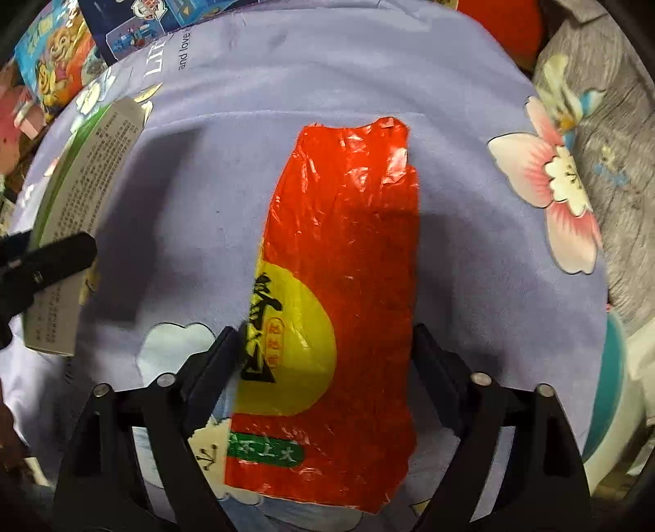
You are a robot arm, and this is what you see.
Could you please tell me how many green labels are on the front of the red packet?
There is one green label on the front of the red packet.

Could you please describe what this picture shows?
A shiny red packet with a yellow circle and a green label lies on a purple floral cloth between black gripper jaws, with a white and green box to the left and colourful packaging at the top left.

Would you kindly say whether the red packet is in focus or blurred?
The red packet is in reasonably clear focus.

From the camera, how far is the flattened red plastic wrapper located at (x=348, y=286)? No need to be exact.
11cm.

